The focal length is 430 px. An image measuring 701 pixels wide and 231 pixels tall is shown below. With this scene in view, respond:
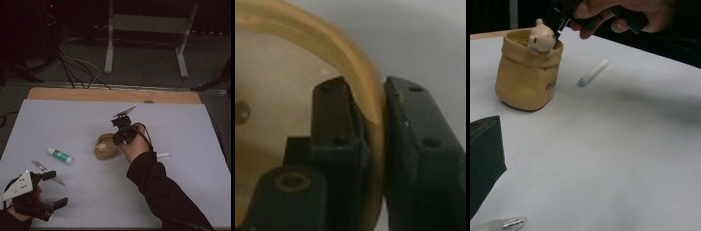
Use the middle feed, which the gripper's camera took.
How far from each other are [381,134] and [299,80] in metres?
0.04

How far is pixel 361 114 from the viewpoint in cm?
9.3

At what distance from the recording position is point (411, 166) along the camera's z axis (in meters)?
0.08

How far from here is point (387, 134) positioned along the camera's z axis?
0.309 feet

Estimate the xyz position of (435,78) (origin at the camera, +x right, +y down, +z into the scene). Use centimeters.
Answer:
(3.0, -1.4, 15.9)

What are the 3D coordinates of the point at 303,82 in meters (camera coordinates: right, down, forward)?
(-0.014, -0.010, 0.130)

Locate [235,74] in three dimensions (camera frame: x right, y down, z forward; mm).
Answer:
(-32, -11, 118)

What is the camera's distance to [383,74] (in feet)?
0.53

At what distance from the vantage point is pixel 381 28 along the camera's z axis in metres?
0.16

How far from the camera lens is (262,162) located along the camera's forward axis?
0.455 ft

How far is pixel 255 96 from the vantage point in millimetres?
126

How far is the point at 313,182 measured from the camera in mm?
71

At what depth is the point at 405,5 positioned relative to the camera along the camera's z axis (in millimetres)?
161

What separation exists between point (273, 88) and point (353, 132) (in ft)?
0.17
